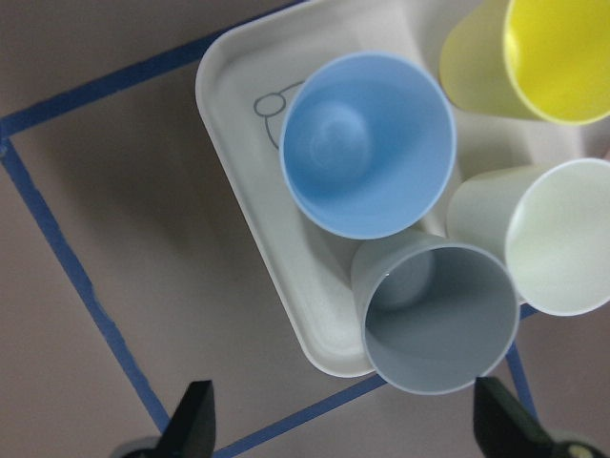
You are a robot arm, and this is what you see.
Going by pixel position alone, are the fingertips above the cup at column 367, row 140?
no
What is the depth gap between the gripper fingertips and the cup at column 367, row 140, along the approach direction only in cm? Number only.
9.4
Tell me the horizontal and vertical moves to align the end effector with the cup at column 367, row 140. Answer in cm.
2.0 to the right, 9.7 up
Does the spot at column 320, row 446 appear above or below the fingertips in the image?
below
